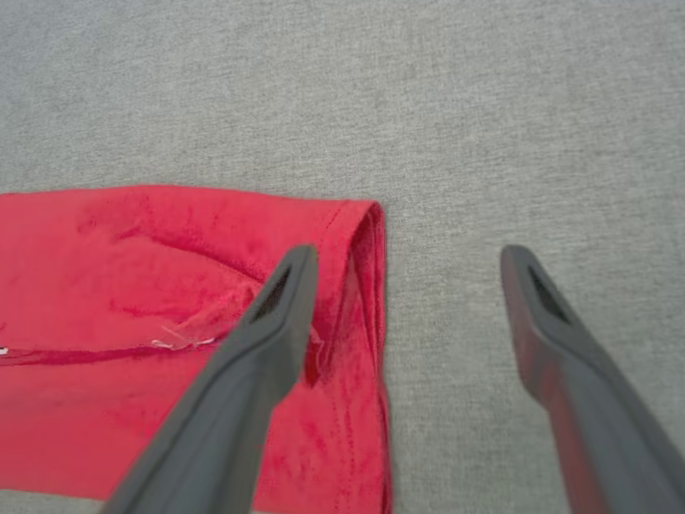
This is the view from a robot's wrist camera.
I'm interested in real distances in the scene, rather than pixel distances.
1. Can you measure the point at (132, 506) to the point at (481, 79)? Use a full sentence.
As the crow flies, the point at (132, 506) to the point at (481, 79) is 19.2 centimetres.
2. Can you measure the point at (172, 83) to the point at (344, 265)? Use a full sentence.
As the crow flies, the point at (172, 83) to the point at (344, 265) is 14.9 centimetres.
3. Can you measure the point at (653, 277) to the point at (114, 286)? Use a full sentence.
As the crow flies, the point at (653, 277) to the point at (114, 286) is 22.4 centimetres.
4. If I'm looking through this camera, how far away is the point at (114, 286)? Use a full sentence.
In camera coordinates, the point at (114, 286) has a depth of 22.4 centimetres.
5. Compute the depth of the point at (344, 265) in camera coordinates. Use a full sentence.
The image puts the point at (344, 265) at a depth of 18.7 centimetres.
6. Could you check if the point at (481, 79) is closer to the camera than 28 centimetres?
Yes
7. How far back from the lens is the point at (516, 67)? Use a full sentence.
Seen from the camera, the point at (516, 67) lies at a depth of 19.1 centimetres.
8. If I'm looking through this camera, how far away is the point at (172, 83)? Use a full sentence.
The distance between the camera and the point at (172, 83) comes out to 25.7 centimetres.
